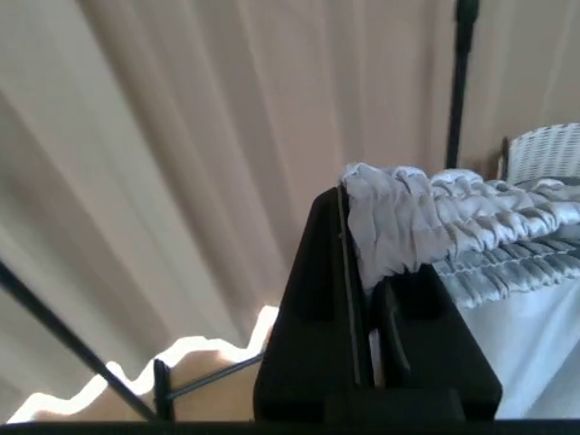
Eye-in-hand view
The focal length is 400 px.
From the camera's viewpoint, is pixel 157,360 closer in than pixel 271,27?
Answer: no
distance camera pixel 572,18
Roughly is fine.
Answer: From the viewpoint of this photo, pixel 572,18 is 80 centimeters away.
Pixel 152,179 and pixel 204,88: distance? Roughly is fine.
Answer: Taking depth into account, pixel 152,179 and pixel 204,88 are 17 centimeters apart.
